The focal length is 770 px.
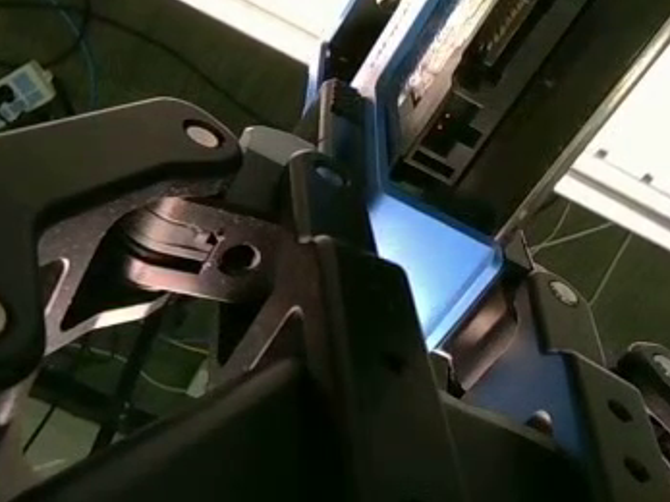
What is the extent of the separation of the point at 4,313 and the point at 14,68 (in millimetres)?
1477

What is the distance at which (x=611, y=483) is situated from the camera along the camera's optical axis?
0.09 meters

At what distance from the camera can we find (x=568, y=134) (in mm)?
128

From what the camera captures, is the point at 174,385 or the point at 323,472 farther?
the point at 174,385

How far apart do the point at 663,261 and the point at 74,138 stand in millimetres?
1625

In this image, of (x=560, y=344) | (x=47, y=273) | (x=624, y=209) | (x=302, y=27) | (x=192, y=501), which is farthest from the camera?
(x=624, y=209)

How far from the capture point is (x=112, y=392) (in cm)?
176.0

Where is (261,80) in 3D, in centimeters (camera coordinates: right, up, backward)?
(-13.2, 30.9, -137.4)

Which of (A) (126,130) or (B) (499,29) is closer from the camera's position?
(A) (126,130)

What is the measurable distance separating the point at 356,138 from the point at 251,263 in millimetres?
40

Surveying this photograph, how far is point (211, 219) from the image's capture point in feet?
0.36

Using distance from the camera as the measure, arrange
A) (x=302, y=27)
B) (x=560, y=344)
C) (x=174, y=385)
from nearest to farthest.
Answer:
(x=560, y=344) < (x=302, y=27) < (x=174, y=385)

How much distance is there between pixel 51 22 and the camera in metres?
1.34

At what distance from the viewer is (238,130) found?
4.691ft

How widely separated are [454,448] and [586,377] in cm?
3.3

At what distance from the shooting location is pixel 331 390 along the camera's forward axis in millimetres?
79

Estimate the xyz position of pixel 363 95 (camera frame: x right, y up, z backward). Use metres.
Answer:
(0.006, 0.033, -0.161)

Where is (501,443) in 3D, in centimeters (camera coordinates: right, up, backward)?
(2.0, -2.3, -9.1)

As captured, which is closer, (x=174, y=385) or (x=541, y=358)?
(x=541, y=358)

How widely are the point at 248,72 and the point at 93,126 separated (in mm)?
1311

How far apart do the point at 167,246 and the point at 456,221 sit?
5.4cm

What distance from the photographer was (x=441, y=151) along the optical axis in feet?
0.44

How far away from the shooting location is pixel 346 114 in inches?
5.96
